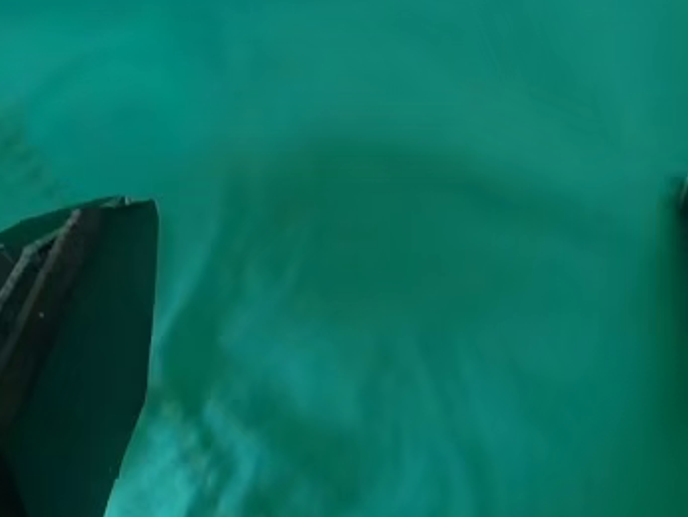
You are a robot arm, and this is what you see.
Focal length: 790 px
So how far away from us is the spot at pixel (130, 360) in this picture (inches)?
3.4 in.
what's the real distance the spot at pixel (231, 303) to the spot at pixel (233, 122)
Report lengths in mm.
24 mm.
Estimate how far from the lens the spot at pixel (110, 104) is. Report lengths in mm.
105 mm.
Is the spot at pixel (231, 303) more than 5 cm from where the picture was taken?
Yes.
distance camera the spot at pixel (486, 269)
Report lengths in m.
0.099 m.
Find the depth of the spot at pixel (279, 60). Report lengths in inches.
4.1 in.
